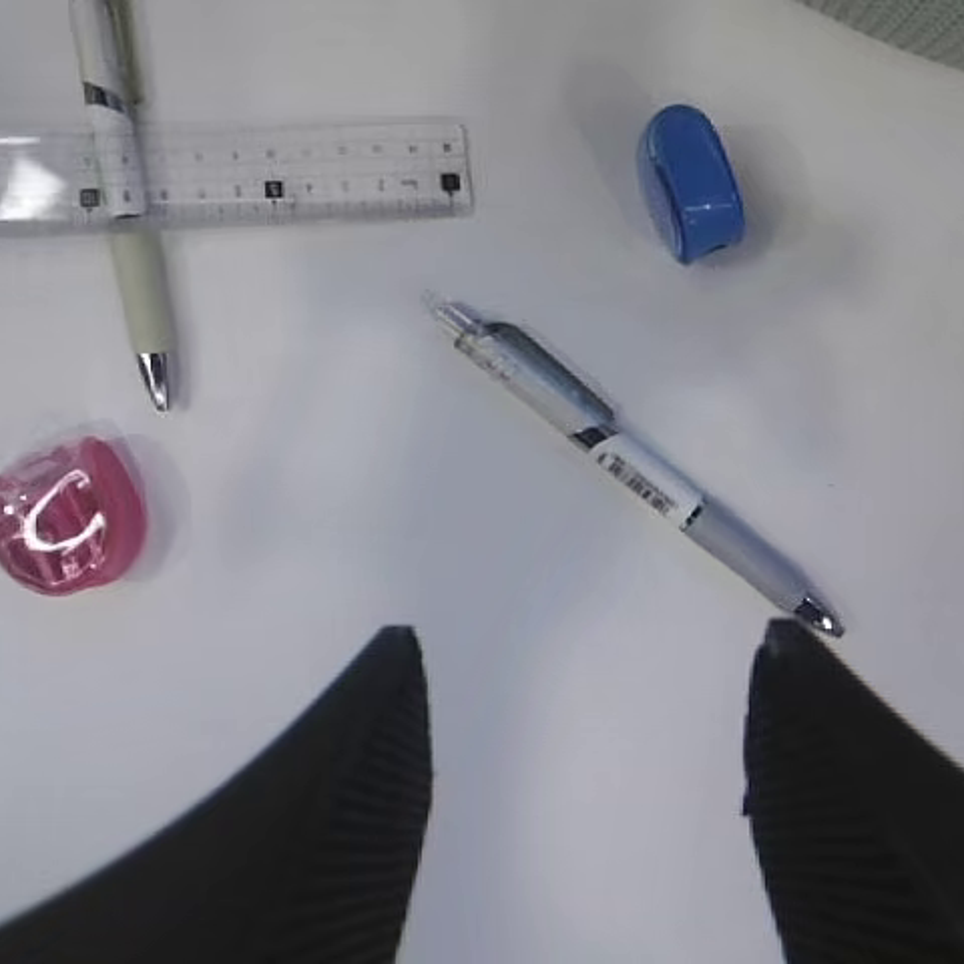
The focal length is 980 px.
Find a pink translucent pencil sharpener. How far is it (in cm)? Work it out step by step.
Location: (61, 517)
Endpoints: (42, 453), (86, 586)
Span in pixels = sqrt((86 - 42)^2 + (586 - 453)^2) = 140 px
Real span: about 3.9 cm
Distance = focal length * real span / span in pixels = 980 * 3.9 / 140 = 27.3 cm
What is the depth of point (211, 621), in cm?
28.9
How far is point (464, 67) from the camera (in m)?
0.294
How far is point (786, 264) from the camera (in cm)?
29.3
